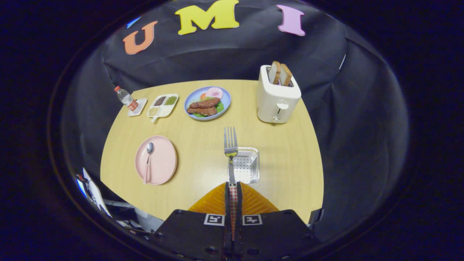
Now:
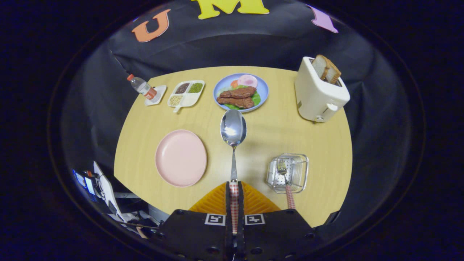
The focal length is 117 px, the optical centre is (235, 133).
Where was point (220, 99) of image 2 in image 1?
[189, 110]
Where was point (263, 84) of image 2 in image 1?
[227, 94]
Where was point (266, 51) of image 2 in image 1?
[234, 65]
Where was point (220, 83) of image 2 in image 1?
[191, 96]
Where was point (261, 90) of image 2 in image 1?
[225, 100]
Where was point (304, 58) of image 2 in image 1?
[262, 66]
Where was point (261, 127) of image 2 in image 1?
[223, 131]
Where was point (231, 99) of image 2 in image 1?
[198, 109]
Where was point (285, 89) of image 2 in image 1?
[247, 97]
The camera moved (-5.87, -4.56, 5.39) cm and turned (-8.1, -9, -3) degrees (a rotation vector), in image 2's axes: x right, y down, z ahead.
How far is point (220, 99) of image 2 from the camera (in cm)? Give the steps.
Match in image 1: (189, 110)
Lens distortion: too large to triangulate
Depth by eye ≈ 39.6 cm
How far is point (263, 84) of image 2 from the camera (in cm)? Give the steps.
Match in image 1: (227, 94)
Lens distortion: too large to triangulate
Depth by eye ≈ 40.6 cm
